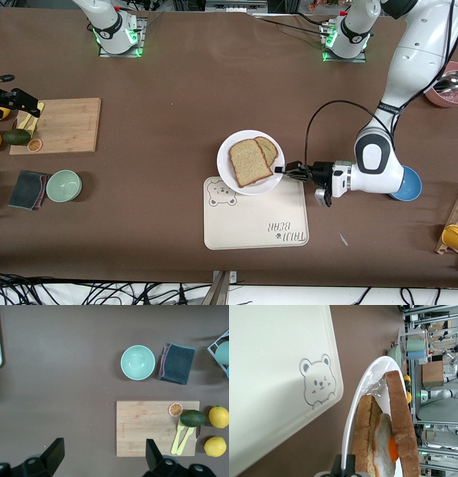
(1) For my depth test, please say which of the point at (290, 371) and the fried egg at (385, 441) is the farther object.
Solution: It's the point at (290, 371).
(2) What's the straight distance from the point at (293, 435) over to the fried egg at (385, 441)? Give it in centimeters.
Solution: About 17.6 centimetres.
(3) Checking: how far is the point at (290, 371) from the point at (309, 352)? Give it in centimeters.
Solution: approx 6.5 centimetres
(4) Is the point at (238, 323) or the point at (329, 386) the nearer one?
Solution: I'd say the point at (238, 323).
(5) I wonder if the point at (367, 418) is further away from the camera than the point at (309, 352).
Solution: No.
(6) Determine whether the point at (293, 435) is positioned farther from the camera than the point at (335, 391).
Solution: No.
(7) I want to know how far the point at (335, 391) is from the point at (329, 386). Give it in centimeters.
Solution: 2.9 centimetres
